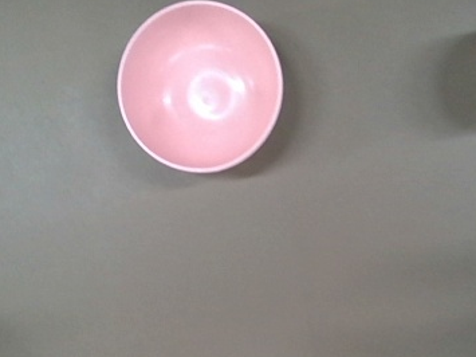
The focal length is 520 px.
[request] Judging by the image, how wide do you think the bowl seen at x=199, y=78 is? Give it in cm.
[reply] 13.7 centimeters
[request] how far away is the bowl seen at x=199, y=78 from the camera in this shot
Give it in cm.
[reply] 46.4 centimeters
